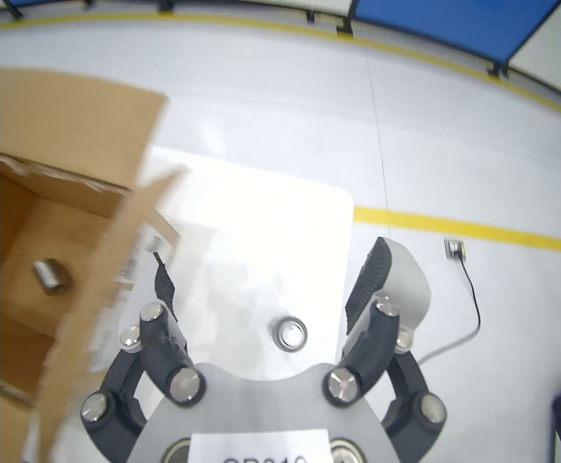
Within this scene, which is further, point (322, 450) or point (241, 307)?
point (241, 307)

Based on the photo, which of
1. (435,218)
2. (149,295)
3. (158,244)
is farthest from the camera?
(435,218)

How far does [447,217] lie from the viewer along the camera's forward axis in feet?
3.788

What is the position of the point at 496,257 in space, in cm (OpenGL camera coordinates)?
(127.3, -16.1, -109.5)

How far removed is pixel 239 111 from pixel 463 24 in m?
1.963

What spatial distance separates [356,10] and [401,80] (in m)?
0.687

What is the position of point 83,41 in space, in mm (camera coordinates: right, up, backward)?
(-1409, 1417, -1414)

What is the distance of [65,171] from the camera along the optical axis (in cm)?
24.1

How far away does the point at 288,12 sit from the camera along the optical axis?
1.706 meters

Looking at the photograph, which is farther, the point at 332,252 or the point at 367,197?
the point at 367,197

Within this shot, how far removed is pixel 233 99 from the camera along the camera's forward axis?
4.334 feet

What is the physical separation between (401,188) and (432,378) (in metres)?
0.943

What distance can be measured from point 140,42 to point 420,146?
6.950 feet

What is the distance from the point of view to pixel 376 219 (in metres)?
1.112

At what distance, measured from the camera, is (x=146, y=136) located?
24.2 cm

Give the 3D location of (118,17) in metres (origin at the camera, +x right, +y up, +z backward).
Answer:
(-1.243, 1.731, -1.534)

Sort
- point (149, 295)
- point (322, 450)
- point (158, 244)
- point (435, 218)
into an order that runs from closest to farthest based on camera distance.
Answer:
point (322, 450) < point (149, 295) < point (158, 244) < point (435, 218)

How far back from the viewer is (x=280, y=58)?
149.5 centimetres

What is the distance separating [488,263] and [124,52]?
8.818 ft

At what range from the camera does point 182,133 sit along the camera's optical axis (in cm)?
120.3

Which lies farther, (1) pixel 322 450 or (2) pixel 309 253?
(2) pixel 309 253

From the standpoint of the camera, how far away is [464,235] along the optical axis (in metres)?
1.121

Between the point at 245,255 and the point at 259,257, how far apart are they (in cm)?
2.5
